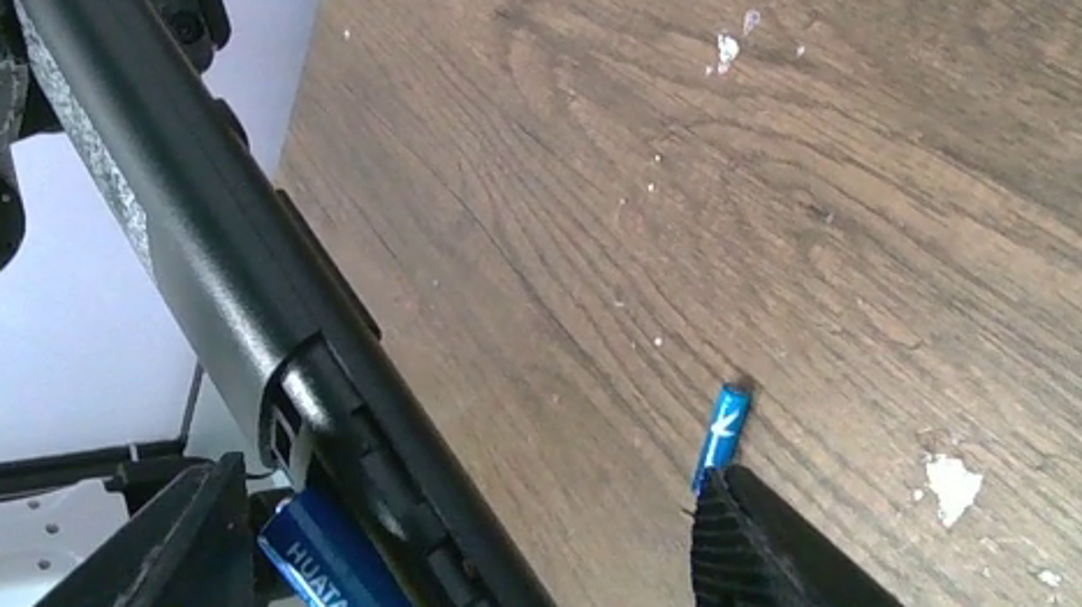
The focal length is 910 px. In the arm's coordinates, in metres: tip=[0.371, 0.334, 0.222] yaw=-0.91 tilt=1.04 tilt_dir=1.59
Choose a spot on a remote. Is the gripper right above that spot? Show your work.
Remote: pixel (355, 605)
Spot straight below the gripper: (508, 518)
Gap right in the image ≈ -0.004 m
Gap up in the image ≈ -0.006 m
Image right, in the arm's axes = (cos(yaw), sin(yaw)) = (cos(-0.91), sin(-0.91)) = (0.614, -0.790)
Image up, in the arm's axes = (-sin(yaw), cos(yaw)) = (0.790, 0.614)
Move = gap right · image right + gap up · image up = -0.004 · (0.614, -0.790) + (-0.006) · (0.790, 0.614) = (-0.007, -0.001) m
Target = tip + move = (0.371, 0.334) + (-0.007, -0.001) = (0.364, 0.333) m
Distance to move = √((-0.007)² + (-0.001)²) = 0.007 m
Lined up (within 0.02 m)? 0.007 < 0.02, so yes
